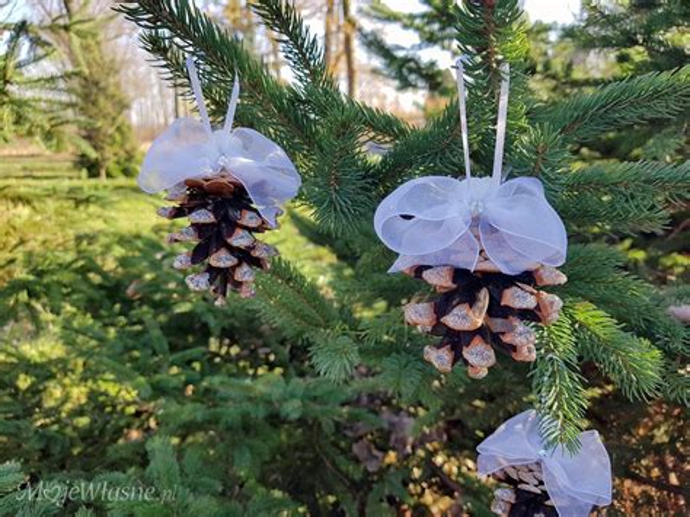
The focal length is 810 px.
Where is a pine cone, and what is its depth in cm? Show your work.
Location: (482, 313)
Edges: (409, 324), (561, 302)
Apparent size = √((561 - 409)² + (324 - 302)²) = 154 px
Physical size ≈ 6.6 cm
Depth = focal length × physical size / apparent size = 810 × 6.6 / 154 = 34.7 cm
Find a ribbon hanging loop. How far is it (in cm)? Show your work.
Location: (498, 120)
Edges: (466, 56), (494, 185)
Apparent size = √((494 - 466)² + (185 - 56)²) = 132 px
Physical size ≈ 5.8 cm
Depth = focal length × physical size / apparent size = 810 × 5.8 / 132 = 35.6 cm
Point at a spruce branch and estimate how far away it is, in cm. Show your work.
Location: (559, 385)
Edges: (561, 315), (562, 444)
Apparent size = √((562 - 561)² + (444 - 315)²) = 129 px
Physical size ≈ 6.1 cm
Depth = focal length × physical size / apparent size = 810 × 6.1 / 129 = 38.3 cm
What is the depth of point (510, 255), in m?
0.343
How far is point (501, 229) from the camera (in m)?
0.338
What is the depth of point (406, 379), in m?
0.473
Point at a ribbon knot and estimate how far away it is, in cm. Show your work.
Location: (473, 214)
Edges: (374, 217), (555, 211)
Apparent size = √((555 - 374)² + (217 - 211)²) = 181 px
Physical size ≈ 7.8 cm
Depth = focal length × physical size / apparent size = 810 × 7.8 / 181 = 34.9 cm
